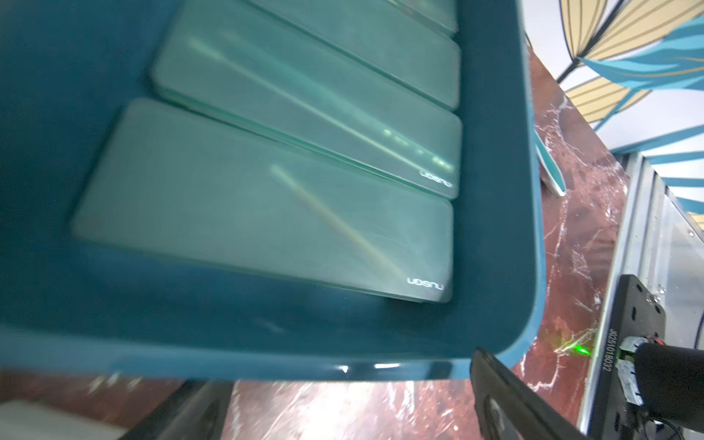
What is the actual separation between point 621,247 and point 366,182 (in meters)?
0.370

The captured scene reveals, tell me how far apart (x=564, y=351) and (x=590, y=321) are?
2.21 inches

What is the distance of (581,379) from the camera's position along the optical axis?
23.6 cm

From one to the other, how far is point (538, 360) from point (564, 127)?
0.276 meters

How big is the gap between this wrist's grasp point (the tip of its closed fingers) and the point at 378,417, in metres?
0.098

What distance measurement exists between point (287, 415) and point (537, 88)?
16.51 inches

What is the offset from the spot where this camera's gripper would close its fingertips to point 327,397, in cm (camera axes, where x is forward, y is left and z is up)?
(5.6, 1.5, -5.3)

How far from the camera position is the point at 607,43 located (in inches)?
13.06

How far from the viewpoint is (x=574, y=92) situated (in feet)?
1.265

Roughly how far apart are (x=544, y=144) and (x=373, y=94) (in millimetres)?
253

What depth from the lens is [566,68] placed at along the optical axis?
0.373 m

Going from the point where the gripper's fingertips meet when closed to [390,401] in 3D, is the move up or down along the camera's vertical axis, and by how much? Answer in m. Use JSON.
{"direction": "down", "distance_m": 0.064}

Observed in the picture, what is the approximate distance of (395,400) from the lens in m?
0.166

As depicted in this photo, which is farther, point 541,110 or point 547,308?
point 541,110

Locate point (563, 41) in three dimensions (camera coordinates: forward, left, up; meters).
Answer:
(0.356, -0.307, 0.240)

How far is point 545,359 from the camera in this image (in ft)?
0.736

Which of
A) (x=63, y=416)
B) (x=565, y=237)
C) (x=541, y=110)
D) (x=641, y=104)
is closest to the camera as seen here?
(x=63, y=416)

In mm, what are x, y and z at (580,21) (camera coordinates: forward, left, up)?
(334, -311, 251)

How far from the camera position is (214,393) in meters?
0.081

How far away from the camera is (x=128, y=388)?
120 millimetres

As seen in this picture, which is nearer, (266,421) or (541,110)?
(266,421)

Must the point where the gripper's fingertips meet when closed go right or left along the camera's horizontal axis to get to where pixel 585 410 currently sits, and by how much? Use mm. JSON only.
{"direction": "right", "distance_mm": 219}

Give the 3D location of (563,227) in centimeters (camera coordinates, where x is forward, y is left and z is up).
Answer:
(27.6, -23.8, -1.0)

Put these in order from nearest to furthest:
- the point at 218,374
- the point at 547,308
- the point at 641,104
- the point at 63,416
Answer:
the point at 218,374 < the point at 63,416 < the point at 547,308 < the point at 641,104

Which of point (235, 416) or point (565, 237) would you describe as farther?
point (565, 237)

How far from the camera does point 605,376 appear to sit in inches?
9.53
